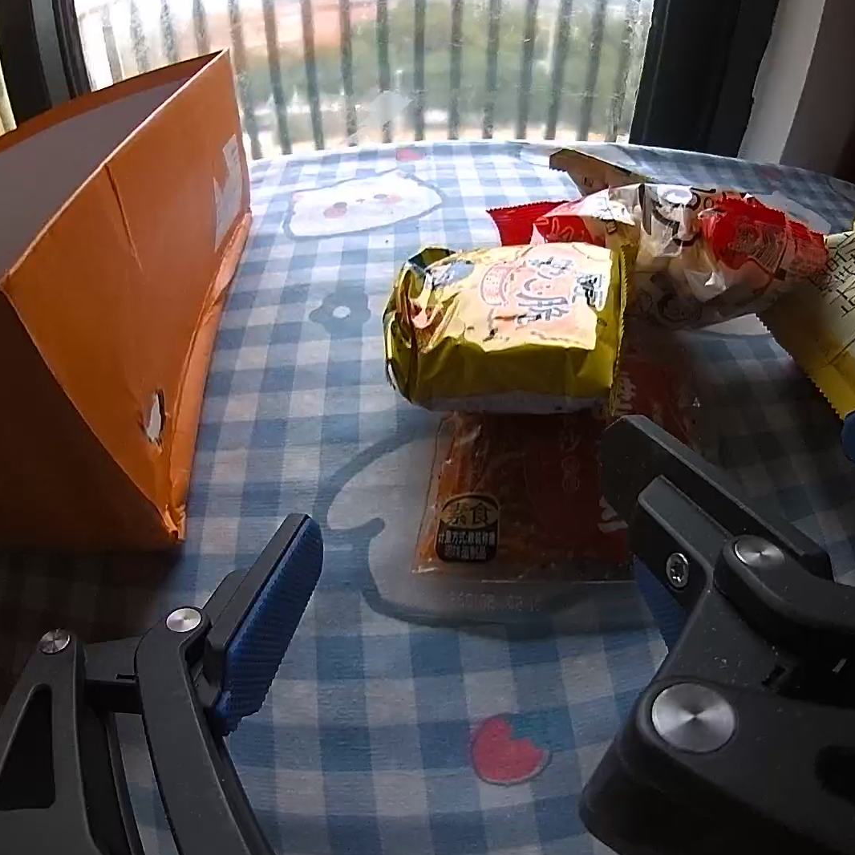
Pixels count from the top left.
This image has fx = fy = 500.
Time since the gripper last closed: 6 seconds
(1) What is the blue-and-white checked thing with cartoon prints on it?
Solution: It is a tablecloth.
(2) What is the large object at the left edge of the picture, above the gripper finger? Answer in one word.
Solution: Box
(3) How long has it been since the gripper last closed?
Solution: 6 seconds
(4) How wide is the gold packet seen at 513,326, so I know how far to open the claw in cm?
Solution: 8
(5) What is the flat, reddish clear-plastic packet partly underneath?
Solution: A yellow snack packet
